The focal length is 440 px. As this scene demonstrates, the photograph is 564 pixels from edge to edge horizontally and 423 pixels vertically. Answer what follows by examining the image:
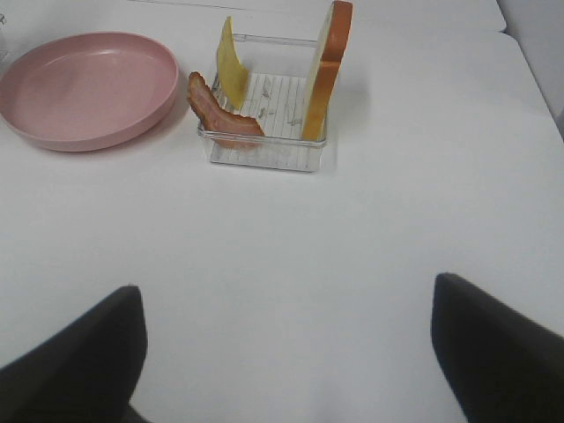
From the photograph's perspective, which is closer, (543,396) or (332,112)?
(543,396)

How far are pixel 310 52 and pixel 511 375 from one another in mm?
525

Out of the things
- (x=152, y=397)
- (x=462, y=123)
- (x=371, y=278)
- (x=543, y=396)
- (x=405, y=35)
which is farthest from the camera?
(x=405, y=35)

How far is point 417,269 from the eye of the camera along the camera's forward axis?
1.328 ft

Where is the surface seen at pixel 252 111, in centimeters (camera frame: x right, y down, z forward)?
(-3.6, -10.3, 54.0)

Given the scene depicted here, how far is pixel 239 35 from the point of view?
559 mm

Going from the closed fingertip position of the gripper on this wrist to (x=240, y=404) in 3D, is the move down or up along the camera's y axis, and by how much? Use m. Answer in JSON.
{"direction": "down", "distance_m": 0.122}

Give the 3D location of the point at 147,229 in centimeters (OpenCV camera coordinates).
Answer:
(-12.9, 3.2, 42.4)

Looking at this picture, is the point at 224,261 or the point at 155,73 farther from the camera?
the point at 155,73

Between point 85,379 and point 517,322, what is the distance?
8.7 centimetres

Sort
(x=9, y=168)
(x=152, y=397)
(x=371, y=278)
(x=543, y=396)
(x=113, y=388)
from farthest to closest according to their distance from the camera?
(x=9, y=168)
(x=371, y=278)
(x=152, y=397)
(x=113, y=388)
(x=543, y=396)

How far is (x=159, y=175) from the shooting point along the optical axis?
0.468 meters

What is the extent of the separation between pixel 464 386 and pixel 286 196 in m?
0.356

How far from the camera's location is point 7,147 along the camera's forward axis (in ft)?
1.591

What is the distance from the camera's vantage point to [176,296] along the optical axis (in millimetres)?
380

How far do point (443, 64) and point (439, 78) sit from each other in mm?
35

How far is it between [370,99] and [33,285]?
1.389ft

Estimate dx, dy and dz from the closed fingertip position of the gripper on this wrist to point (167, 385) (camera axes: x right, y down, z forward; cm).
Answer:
(-8.6, 11.1, 21.3)

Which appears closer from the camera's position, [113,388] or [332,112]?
[113,388]

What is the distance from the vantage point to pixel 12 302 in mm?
371

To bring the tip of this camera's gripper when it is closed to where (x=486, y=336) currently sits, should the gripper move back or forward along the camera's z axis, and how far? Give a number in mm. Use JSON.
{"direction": "back", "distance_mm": 27}

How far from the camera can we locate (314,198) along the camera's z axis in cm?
45.5

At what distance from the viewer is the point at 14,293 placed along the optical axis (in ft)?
1.236

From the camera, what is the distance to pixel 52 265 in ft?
1.296

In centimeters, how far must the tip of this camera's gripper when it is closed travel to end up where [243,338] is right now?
25.4

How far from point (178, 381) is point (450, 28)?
62.0 cm

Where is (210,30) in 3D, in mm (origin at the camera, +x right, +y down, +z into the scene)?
(-106, -244, 655)
